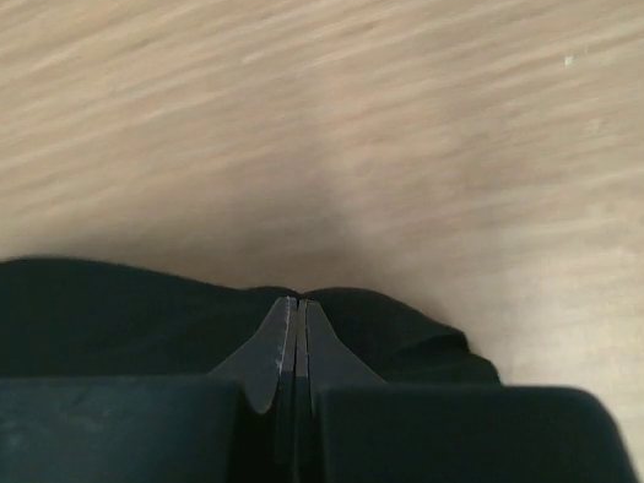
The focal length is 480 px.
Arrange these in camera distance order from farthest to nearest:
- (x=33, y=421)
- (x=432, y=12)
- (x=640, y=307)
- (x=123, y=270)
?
(x=123, y=270)
(x=432, y=12)
(x=640, y=307)
(x=33, y=421)

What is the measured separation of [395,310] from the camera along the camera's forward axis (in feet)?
0.913

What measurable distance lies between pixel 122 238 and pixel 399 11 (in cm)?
22.9

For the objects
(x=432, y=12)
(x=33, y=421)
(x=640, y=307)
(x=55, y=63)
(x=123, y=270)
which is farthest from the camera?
(x=55, y=63)

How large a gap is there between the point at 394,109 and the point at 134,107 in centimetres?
17.6

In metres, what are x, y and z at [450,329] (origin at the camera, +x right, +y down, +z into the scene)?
(0.072, 0.050, 0.272)

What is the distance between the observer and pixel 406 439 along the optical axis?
0.032 m

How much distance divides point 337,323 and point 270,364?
0.188m

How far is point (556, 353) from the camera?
26.2cm

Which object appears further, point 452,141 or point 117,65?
point 117,65

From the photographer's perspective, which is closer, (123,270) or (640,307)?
(640,307)

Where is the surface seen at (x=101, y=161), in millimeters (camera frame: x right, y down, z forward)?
(-154, -56, 329)

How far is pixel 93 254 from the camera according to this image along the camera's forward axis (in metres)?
0.328

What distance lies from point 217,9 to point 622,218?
273 mm

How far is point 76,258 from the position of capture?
0.330 meters

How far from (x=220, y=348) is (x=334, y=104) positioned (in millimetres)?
165

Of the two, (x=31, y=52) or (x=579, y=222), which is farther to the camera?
(x=31, y=52)

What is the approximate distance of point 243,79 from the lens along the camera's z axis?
309mm

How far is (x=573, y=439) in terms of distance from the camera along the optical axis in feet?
0.107

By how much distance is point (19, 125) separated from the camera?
346mm

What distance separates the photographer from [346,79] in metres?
0.294

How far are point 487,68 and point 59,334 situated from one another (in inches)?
12.61

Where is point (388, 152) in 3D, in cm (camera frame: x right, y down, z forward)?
(3.9, -5.2, 28.7)
